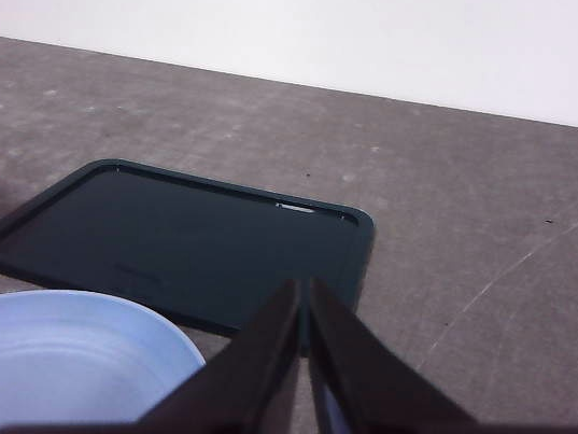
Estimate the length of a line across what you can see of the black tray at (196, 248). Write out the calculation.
Actual span ~ 26.5 cm
Opposite edges: (10, 213), (359, 285)
Span in the image = sqrt((359 - 10)**2 + (285 - 213)**2) = 356 px
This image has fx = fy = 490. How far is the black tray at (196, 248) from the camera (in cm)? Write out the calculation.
Depth = focal length * actual span / span in the image = 490 * 26.5 / 356 = 36.5 cm
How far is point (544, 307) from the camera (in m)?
0.34
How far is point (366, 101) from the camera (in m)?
0.70
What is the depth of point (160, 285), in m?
0.32
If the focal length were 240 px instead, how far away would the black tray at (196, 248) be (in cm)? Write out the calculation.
Depth = focal length * actual span / span in the image = 240 * 26.5 / 356 = 17.9 cm
